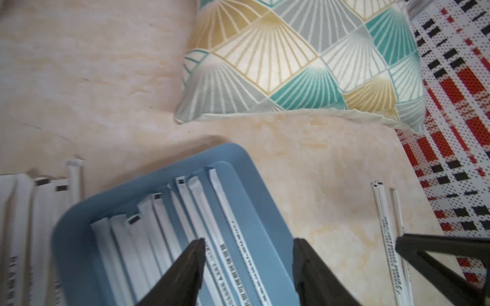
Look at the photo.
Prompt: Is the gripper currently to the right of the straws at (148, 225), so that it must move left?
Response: yes

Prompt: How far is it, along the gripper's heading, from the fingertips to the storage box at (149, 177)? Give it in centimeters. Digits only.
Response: 8.0

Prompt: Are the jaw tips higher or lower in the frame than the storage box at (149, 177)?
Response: lower

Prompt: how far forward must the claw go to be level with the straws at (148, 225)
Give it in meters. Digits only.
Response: 0.065

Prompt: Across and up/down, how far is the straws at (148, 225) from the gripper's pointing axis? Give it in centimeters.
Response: 10.3 to the left / 5.7 down

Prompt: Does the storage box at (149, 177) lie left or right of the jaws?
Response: left

